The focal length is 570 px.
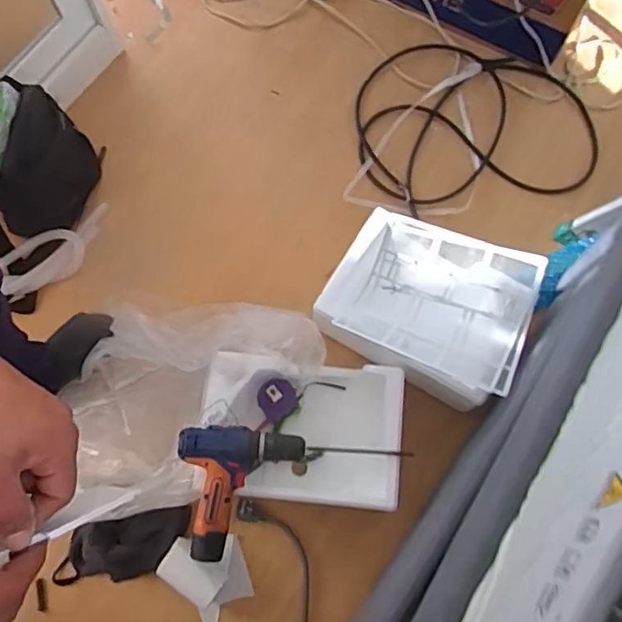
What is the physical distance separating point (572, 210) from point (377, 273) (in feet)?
1.532

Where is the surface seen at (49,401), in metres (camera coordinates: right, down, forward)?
(-0.183, 0.064, 0.404)

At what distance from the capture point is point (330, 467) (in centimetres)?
93.4

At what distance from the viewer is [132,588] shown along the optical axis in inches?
39.23

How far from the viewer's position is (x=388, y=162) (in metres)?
1.215

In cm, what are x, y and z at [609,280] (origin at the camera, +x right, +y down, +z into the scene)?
(44.9, -4.6, 85.4)

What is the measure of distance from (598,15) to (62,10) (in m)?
1.189

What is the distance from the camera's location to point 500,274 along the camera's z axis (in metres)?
1.031

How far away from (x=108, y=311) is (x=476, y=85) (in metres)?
0.924

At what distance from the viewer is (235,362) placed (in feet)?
3.234

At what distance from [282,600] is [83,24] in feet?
3.827

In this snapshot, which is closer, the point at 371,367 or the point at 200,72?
the point at 371,367

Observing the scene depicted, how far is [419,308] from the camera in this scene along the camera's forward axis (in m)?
1.034

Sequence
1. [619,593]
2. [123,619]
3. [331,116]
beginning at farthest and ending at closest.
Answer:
[331,116] > [123,619] > [619,593]

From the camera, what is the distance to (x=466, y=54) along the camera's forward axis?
1315mm

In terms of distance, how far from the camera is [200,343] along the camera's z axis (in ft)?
3.368

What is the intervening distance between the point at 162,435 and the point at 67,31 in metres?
0.819

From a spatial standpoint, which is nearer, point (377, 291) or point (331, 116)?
point (377, 291)

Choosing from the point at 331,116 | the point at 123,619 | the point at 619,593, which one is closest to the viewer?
the point at 619,593

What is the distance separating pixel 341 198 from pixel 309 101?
0.846ft

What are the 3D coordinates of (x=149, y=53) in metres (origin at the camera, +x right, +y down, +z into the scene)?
(-0.371, -0.589, 1.327)

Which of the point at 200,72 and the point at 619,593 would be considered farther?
the point at 200,72

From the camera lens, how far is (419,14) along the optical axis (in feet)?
4.389
